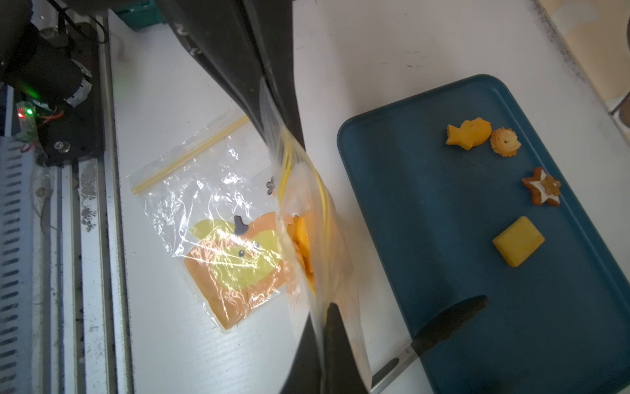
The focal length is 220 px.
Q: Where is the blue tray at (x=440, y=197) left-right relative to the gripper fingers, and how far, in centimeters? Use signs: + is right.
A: 15.5
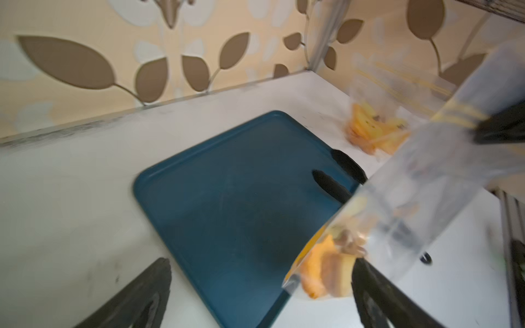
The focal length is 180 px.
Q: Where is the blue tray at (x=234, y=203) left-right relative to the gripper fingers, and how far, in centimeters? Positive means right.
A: -4.4
